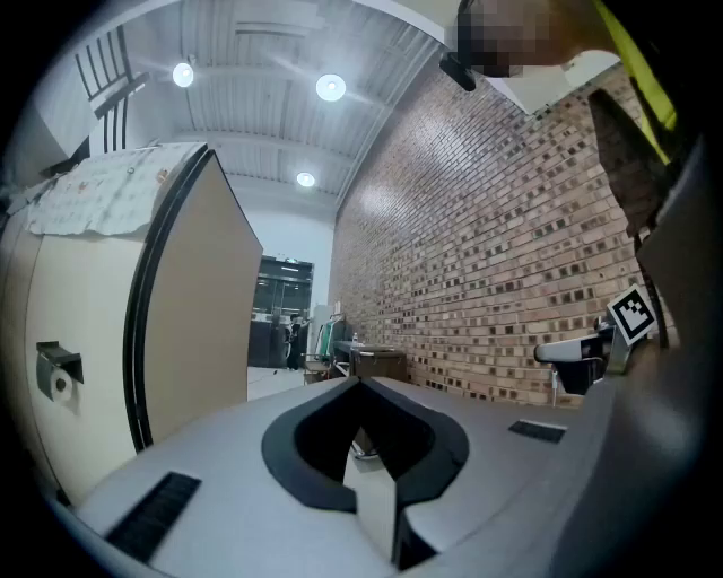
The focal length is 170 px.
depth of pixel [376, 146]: 297.9 cm
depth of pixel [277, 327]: 442.6 cm
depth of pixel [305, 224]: 515.6 cm
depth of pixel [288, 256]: 479.3 cm
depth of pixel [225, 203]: 58.2 cm
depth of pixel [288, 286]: 476.2 cm
